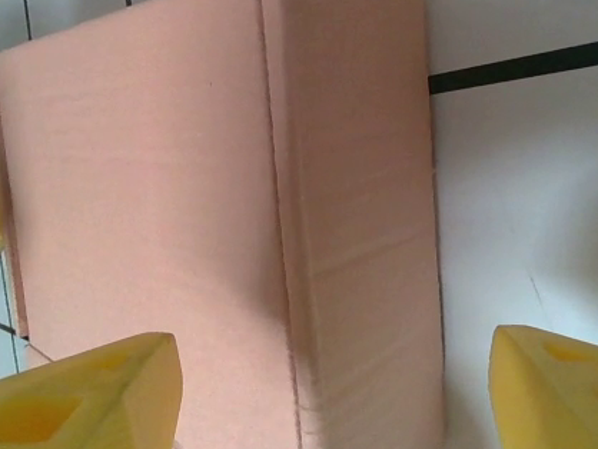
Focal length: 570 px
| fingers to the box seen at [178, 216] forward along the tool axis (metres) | 0.031 |
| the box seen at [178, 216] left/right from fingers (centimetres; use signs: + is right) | -3.2 |
